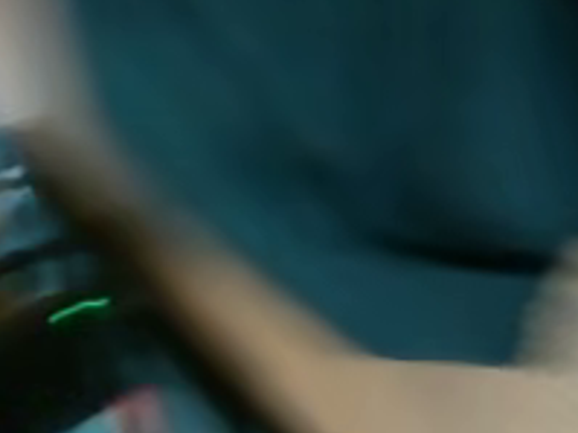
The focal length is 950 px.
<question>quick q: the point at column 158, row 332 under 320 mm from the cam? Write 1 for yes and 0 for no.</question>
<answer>0</answer>
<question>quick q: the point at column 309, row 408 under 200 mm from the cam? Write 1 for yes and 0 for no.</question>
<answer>0</answer>
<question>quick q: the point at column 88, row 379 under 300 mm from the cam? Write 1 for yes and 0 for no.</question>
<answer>0</answer>
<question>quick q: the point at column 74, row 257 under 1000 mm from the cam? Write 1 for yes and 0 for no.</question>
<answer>1</answer>
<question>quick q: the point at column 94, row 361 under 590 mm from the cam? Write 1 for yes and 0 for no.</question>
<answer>1</answer>
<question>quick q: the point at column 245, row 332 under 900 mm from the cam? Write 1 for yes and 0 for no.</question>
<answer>1</answer>
